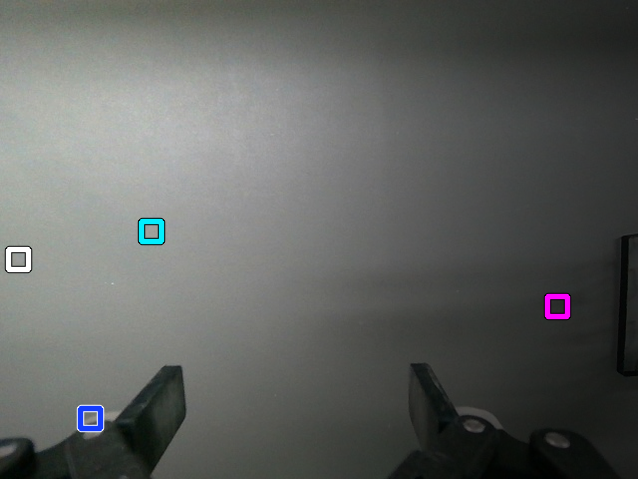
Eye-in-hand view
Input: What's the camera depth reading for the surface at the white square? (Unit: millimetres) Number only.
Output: 592
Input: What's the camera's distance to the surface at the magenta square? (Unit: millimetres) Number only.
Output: 602
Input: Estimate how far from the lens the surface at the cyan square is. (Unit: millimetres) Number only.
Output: 584
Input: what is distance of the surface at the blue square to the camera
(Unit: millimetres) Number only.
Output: 636
